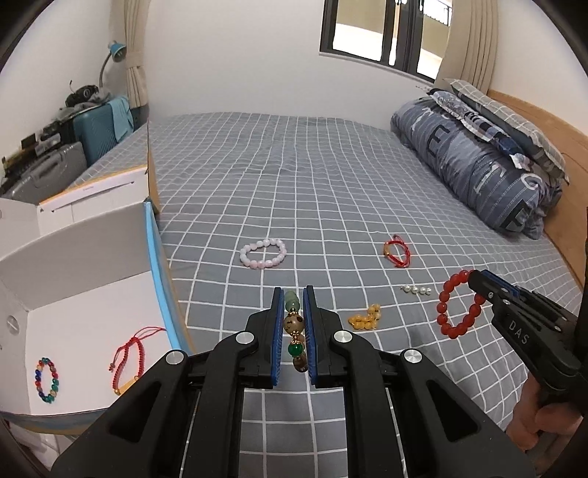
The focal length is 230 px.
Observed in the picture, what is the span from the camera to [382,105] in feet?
3.354

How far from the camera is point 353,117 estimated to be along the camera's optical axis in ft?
3.546

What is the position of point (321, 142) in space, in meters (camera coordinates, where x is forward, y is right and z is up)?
(0.894, 0.124, 0.424)

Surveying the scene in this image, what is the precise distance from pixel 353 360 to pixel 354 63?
129.7 cm

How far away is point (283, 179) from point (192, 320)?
0.457 metres

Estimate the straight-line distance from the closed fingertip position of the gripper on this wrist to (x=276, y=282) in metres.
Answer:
0.192

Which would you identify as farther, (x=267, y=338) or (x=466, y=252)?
(x=466, y=252)

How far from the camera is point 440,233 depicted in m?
0.476

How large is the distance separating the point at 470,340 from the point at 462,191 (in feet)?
2.077

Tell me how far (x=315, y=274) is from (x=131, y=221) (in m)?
0.275

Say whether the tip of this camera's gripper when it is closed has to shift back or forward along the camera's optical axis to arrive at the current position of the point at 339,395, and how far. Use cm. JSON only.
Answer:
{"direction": "forward", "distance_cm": 7.3}

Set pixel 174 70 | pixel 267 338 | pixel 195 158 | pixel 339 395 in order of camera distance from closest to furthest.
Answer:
pixel 267 338, pixel 339 395, pixel 195 158, pixel 174 70

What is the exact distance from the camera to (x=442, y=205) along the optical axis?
2.014 feet

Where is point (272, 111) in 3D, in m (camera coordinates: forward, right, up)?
(1.057, -0.105, 0.692)

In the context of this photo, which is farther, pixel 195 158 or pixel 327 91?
pixel 327 91

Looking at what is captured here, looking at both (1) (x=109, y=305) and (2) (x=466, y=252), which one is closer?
(1) (x=109, y=305)

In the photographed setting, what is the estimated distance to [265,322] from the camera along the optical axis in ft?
0.297

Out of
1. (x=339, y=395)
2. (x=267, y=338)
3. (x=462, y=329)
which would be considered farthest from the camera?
(x=339, y=395)

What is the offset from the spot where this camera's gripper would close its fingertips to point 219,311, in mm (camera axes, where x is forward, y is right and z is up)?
(142, -94, -56)

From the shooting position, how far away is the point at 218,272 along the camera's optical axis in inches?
12.69

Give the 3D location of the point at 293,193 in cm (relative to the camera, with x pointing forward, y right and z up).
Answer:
(55.1, 0.3, 11.8)

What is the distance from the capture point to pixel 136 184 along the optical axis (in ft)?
1.336

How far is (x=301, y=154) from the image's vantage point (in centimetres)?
79.0

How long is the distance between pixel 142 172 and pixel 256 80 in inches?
34.28

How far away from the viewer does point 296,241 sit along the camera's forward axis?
15.79 inches

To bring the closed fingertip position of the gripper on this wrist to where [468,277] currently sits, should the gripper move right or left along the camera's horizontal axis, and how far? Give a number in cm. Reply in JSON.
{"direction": "right", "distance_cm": 16.7}

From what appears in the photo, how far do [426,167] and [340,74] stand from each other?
0.647m
